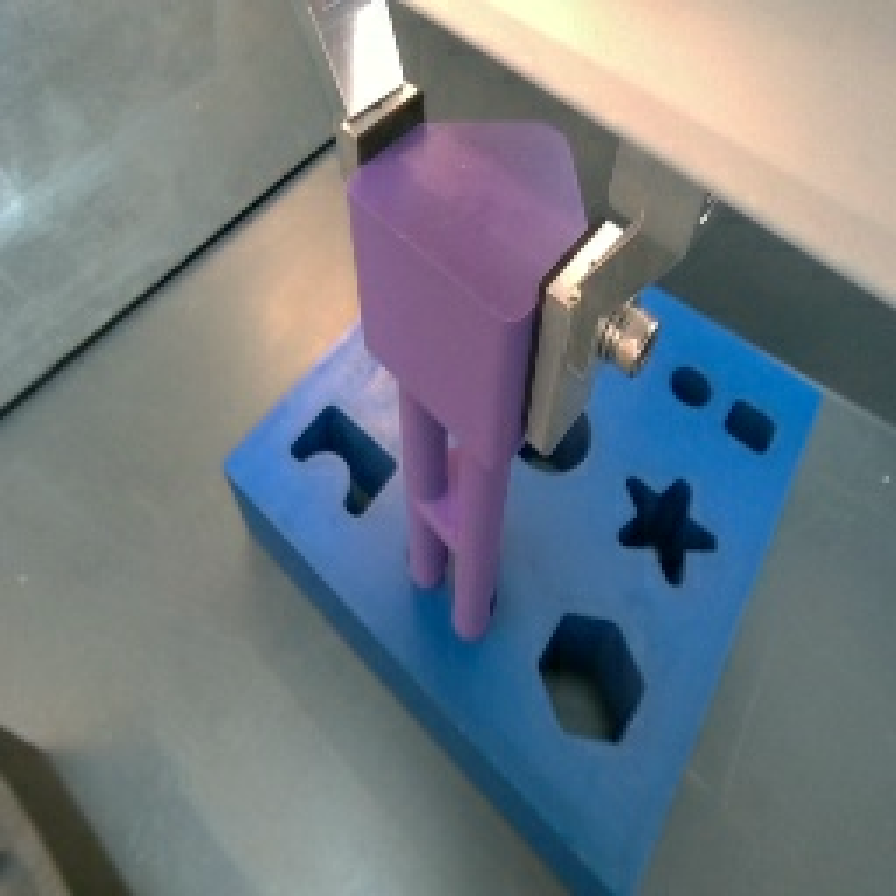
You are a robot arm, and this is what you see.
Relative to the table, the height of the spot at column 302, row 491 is 5.0 centimeters.
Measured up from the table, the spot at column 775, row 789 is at 0.0 centimeters.
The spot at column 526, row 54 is 23.4 centimeters above the table.
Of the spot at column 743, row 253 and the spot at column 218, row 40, the spot at column 218, row 40 is higher.
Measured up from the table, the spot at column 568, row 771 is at 4.9 centimeters.
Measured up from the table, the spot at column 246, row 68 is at 5.2 centimeters.
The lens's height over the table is 27.5 centimeters.
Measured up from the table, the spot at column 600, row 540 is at 5.0 centimeters.
